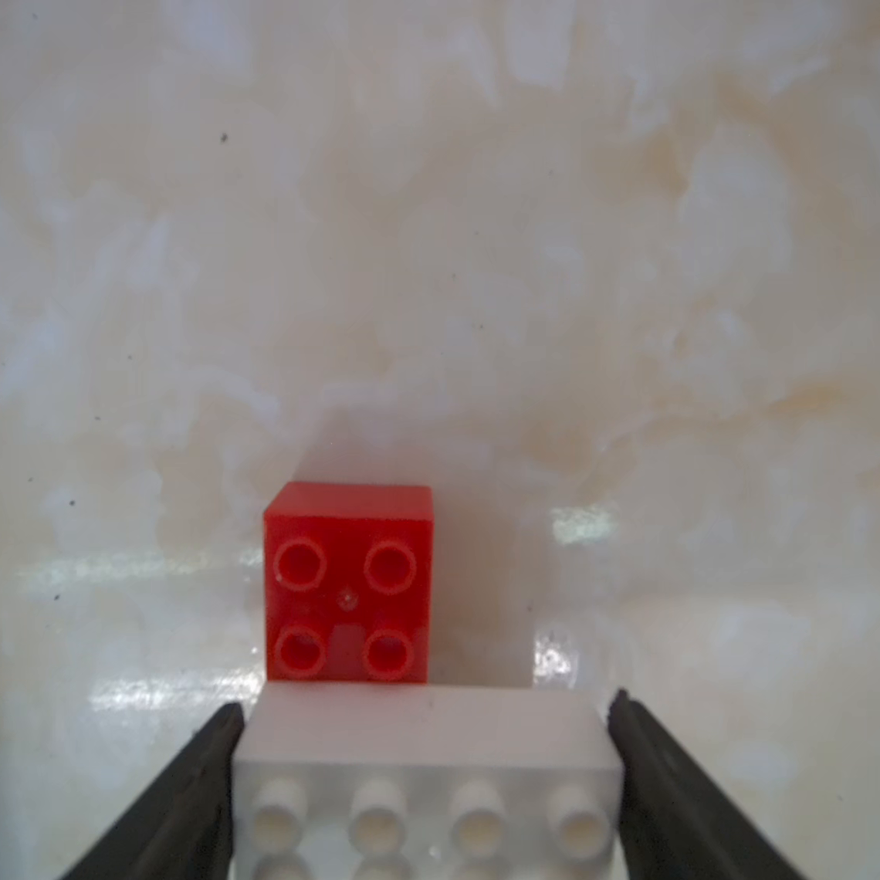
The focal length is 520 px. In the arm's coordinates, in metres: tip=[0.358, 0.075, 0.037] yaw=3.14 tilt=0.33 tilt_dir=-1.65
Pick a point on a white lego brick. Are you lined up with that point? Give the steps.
White lego brick: at (424, 805)
Going straight down, the gripper lands at: (434, 744)
Error right in the picture ≈ -0.002 m
Error up in the picture ≈ 0.003 m
Picture right, in the arm's axes = (cos(yaw), sin(yaw)) = (cos(3.14), sin(3.14)) = (-1.000, 0.002)
Picture up, in the arm's axes = (-sin(yaw), cos(yaw)) = (-0.002, -1.000)
Move = error right × picture right + error up × picture up = -0.002 × (-1.000, 0.002) + 0.003 × (-0.002, -1.000) = (0.002, -0.003) m
Target = tip + move = (0.358, 0.075) + (0.002, -0.003) = (0.360, 0.072) m
Distance to move = √(0.002² + (-0.003)²) = 0.004 m
Lined up (within 0.02 m)? 0.004 < 0.02, so yes
